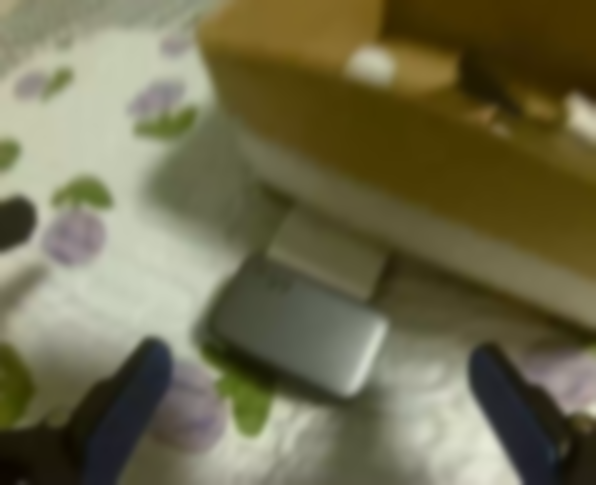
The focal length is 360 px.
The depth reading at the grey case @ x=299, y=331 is 13.8 cm.
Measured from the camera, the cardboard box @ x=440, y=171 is 10.0 cm away.
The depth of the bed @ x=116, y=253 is 18.1 cm.
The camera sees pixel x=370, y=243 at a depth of 16.6 cm.
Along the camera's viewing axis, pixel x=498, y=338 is 14.5 cm out.
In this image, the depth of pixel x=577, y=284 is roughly 10.4 cm.
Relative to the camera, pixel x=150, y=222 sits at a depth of 19.3 cm.
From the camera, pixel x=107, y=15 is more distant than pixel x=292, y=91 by 21.7 cm.
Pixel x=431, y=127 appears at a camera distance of 8.8 cm.
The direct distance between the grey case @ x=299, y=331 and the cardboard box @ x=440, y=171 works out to 7.9 cm.
